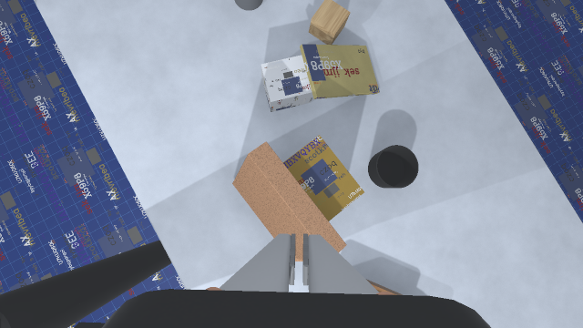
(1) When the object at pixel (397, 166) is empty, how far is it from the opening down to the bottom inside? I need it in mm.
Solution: 41
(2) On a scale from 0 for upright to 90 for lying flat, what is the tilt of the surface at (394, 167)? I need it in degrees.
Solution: 90
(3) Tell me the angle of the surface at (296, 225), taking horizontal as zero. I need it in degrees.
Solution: 73
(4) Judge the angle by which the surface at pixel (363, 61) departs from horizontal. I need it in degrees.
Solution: 27
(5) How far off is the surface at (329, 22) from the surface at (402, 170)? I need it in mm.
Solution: 230
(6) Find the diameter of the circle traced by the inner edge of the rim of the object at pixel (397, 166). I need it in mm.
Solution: 54
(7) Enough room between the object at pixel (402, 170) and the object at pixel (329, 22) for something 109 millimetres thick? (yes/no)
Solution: Yes.
